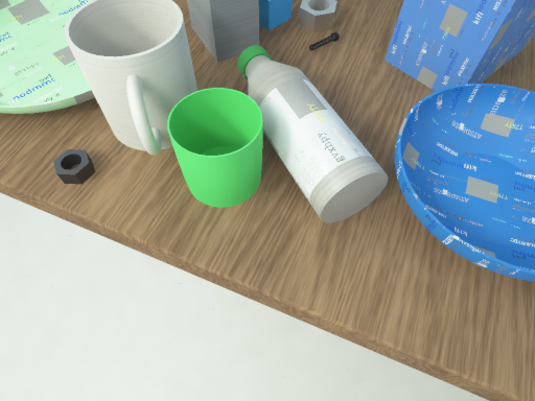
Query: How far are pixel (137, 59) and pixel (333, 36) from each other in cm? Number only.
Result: 24
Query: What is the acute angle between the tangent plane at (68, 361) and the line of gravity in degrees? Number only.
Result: 90
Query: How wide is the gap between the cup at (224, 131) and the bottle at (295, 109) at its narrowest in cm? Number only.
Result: 1
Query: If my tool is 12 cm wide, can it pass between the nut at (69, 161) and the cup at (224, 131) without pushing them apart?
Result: No.
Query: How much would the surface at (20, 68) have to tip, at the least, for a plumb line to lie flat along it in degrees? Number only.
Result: 90
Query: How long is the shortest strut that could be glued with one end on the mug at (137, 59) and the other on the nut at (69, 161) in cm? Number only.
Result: 3
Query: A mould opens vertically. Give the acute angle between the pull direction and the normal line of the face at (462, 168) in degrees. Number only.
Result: 0
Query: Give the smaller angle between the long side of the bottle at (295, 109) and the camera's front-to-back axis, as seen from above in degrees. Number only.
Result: 27
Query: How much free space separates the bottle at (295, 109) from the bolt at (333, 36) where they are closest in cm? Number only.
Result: 7
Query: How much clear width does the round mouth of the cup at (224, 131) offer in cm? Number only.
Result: 6
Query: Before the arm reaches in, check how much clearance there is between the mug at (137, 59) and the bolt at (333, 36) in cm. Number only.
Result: 14
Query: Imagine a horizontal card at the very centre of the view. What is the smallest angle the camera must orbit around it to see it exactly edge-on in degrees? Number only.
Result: 58
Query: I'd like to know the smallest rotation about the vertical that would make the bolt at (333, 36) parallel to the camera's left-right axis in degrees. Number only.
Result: 36
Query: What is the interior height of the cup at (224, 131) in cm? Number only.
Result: 6
